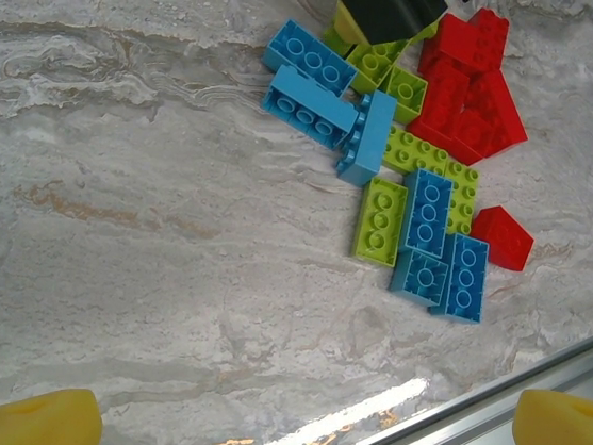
Only counting the approach direction, the lime brick @ (383,204) is forward of the fingertip plane by 0.236 meters.
The fingertips would draw level with the blue brick @ (293,47) after a forward move of 0.273 meters.
Relative to the gripper, the blue lego @ (360,164) is on the right.
The alignment correction needed for the blue brick @ (293,47) in the gripper frame is 0.010 meters to the left and 0.079 meters up.
Measured left/right from the fingertips, the lime brick @ (383,204) sits 0.060 meters to the right.
To be level with the blue lego @ (360,164), the gripper must still advance 0.223 meters.
